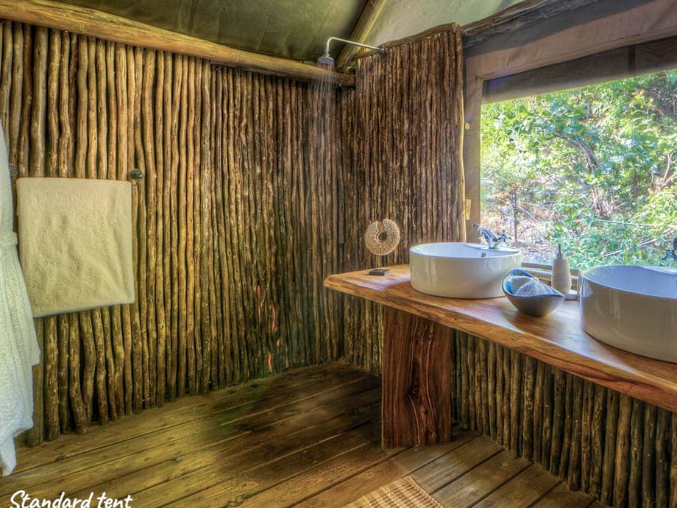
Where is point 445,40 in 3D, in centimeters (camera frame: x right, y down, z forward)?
(66, -129, 242)

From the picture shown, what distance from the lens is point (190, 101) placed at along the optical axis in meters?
2.88

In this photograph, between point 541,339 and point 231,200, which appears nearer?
point 541,339

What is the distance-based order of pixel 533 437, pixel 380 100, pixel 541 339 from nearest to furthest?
pixel 541 339 < pixel 533 437 < pixel 380 100

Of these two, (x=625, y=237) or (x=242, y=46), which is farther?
(x=242, y=46)

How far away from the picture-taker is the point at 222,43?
2.91 m

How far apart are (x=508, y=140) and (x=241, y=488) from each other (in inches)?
106

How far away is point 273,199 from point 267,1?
4.24 ft

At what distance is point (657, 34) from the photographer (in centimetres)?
154

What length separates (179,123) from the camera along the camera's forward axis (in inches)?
114

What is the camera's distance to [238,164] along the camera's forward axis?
3070 millimetres

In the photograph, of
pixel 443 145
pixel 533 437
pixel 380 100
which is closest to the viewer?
pixel 533 437

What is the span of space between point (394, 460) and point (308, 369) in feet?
4.29

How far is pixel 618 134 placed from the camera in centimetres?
229

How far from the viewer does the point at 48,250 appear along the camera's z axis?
2529mm

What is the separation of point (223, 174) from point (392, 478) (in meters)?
2.20

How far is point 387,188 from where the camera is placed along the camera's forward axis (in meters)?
2.92

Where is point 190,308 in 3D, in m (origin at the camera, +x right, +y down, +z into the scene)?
(-0.96, 0.36, 3.00)

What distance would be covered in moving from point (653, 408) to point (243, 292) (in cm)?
258

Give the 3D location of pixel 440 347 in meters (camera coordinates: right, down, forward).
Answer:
(0.60, 0.53, 2.33)

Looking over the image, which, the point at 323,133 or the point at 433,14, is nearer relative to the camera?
the point at 433,14

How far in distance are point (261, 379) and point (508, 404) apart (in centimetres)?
184

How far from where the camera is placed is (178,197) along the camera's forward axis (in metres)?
2.91
